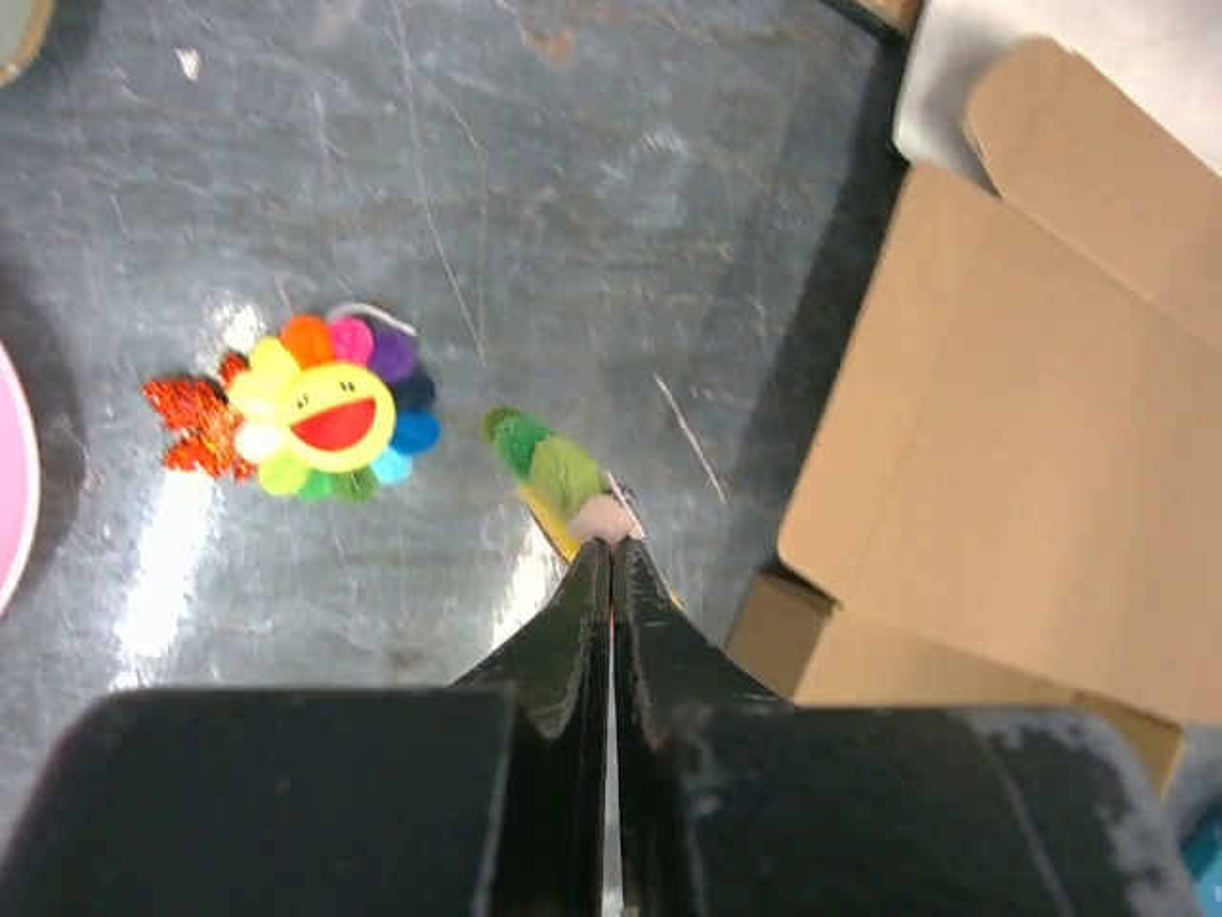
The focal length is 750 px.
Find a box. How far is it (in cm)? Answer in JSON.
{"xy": [1007, 501], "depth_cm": 32.8}
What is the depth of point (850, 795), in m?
0.031
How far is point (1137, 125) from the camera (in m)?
0.312
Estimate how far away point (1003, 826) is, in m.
0.030
